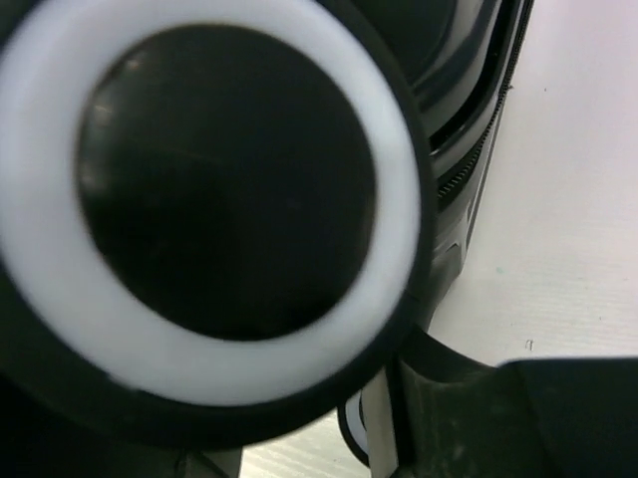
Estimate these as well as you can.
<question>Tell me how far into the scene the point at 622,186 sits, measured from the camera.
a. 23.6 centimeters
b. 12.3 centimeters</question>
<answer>a</answer>
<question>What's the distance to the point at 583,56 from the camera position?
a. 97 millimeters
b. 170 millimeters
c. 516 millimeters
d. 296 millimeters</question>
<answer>d</answer>
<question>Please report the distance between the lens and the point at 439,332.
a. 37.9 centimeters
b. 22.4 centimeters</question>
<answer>b</answer>
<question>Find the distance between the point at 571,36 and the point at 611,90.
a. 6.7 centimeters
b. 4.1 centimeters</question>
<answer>a</answer>
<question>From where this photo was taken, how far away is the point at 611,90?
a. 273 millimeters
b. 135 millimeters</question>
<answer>a</answer>
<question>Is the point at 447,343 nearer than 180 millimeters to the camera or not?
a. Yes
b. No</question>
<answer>b</answer>
